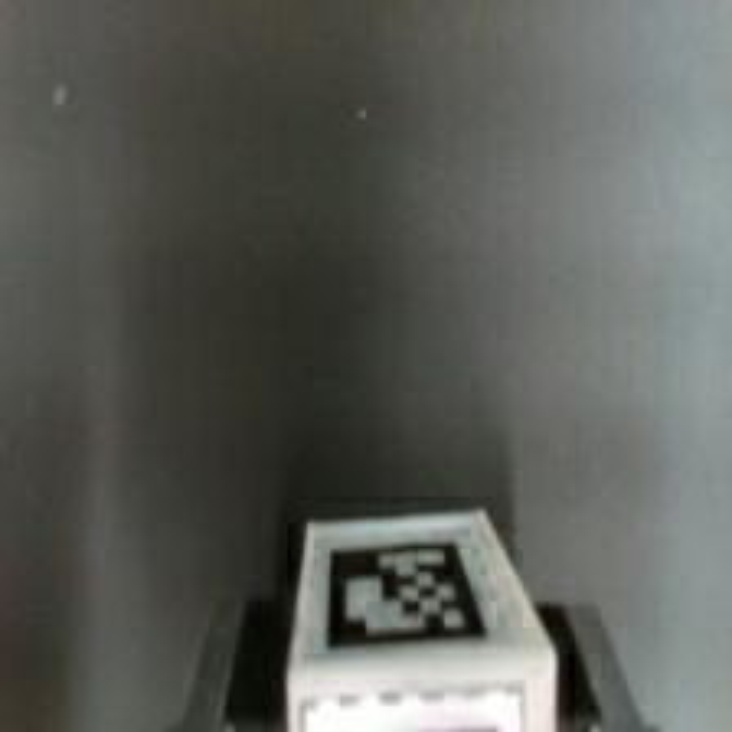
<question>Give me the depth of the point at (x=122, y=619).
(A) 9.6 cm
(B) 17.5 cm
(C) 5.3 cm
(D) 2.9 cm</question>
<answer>(A) 9.6 cm</answer>
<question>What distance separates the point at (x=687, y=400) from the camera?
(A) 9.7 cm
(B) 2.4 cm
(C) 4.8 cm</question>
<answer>(A) 9.7 cm</answer>
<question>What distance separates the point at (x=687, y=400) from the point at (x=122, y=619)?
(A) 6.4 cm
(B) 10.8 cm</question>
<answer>(B) 10.8 cm</answer>
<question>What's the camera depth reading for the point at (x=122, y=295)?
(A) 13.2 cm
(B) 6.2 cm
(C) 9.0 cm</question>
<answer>(C) 9.0 cm</answer>
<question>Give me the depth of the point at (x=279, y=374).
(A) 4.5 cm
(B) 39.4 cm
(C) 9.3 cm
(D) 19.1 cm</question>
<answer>(C) 9.3 cm</answer>
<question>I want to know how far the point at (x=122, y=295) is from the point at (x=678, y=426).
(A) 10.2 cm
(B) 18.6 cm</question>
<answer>(A) 10.2 cm</answer>
